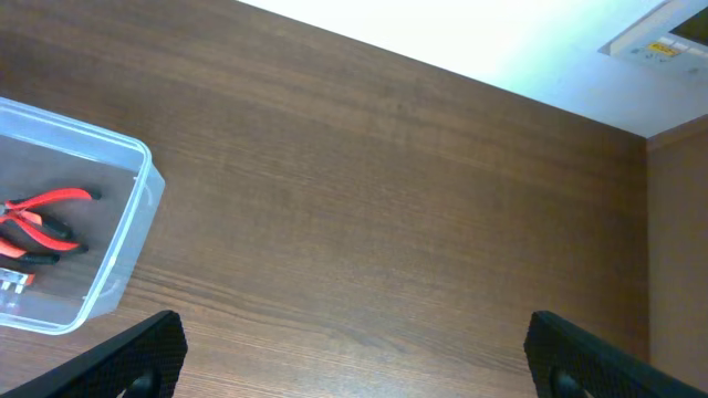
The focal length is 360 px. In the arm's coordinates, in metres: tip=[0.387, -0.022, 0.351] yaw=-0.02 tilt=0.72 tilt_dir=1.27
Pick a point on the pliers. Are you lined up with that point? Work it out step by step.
Pliers: at (25, 216)
Spot straight below the gripper: (283, 299)
Error right in the image ≈ -0.277 m
Error up in the image ≈ 0.086 m
Image right, in the arm's axes = (cos(yaw), sin(yaw)) = (cos(-0.02), sin(-0.02)) = (1.000, -0.020)
Image up, in the arm's axes = (-sin(yaw), cos(yaw)) = (0.020, 1.000)
Move = error right × image right + error up × image up = -0.277 × (1.000, -0.020) + 0.086 × (0.020, 1.000) = (-0.275, 0.092) m
New position = tip + move = (0.387, -0.022) + (-0.275, 0.092) = (0.112, 0.070) m
Distance to move = √((-0.275)² + 0.092²) = 0.290 m
Lined up (within 0.02 m)? 0.290 ≥ 0.02, so no
